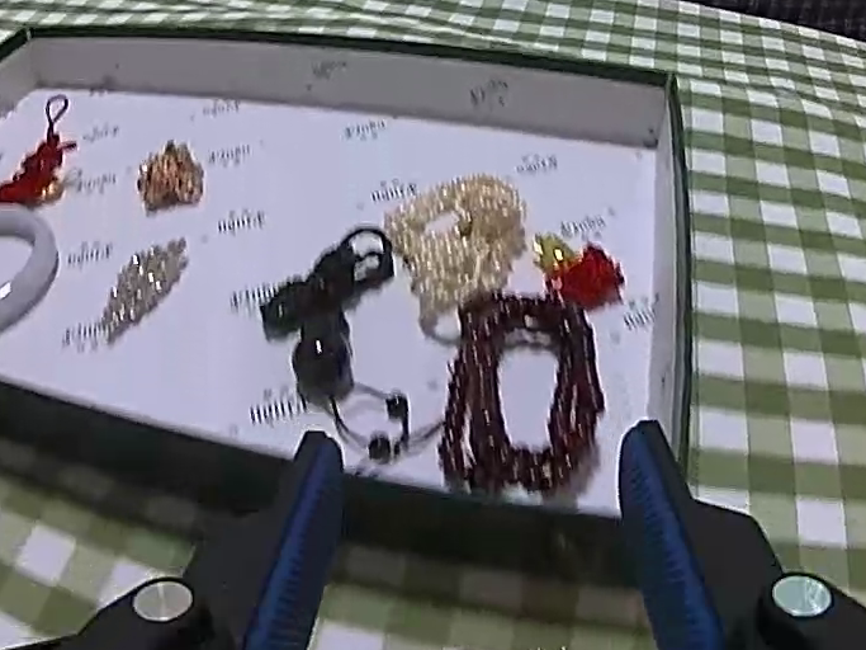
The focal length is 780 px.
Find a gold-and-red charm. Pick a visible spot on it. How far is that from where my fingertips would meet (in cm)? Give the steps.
Where the fingertips would meet: at (482, 474), depth ≈ 12.9 cm
Gold-and-red charm: at (582, 278), depth ≈ 24.8 cm
Ahead = object depth - fingertip depth = 24.8 - 12.9 = 11.9 cm
Right of the fingertips ≈ 3.3 cm
Down from the fingertips ≈ -3.1 cm
Straight-line distance = √(ahead² + right² + down²) = √(11.9² + 3.3² + (-3.1)²) = 12.7 cm
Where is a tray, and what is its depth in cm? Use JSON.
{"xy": [308, 136], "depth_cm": 32.6}
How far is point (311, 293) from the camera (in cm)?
23.8
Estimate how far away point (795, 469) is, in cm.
20.4
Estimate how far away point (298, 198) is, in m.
0.293
